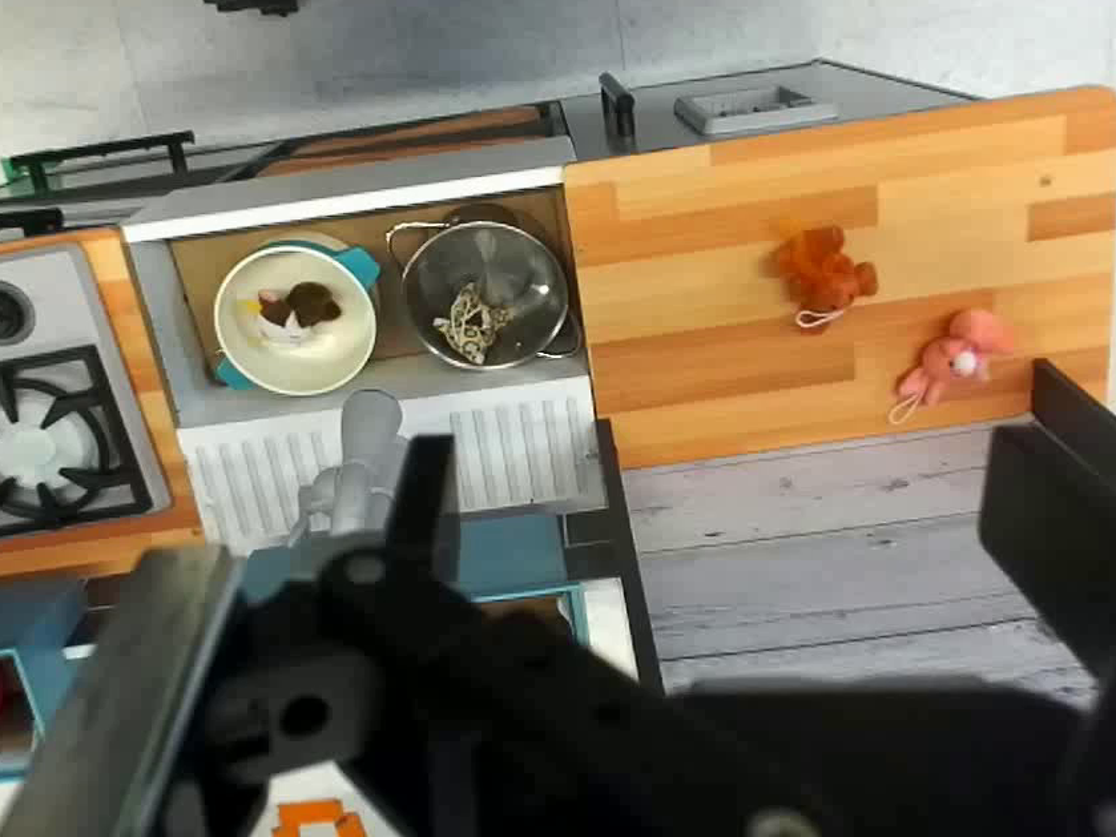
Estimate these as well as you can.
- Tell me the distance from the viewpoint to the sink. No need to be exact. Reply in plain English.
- About 72 centimeters from the camera.
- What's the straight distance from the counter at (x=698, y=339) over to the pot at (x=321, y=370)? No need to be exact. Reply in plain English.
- Around 30 centimeters.
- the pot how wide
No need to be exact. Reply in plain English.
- About 12 centimeters.
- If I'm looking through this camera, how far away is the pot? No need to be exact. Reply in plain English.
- Somewhere near 79 centimeters.
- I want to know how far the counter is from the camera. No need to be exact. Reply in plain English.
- The depth is 72 centimeters.
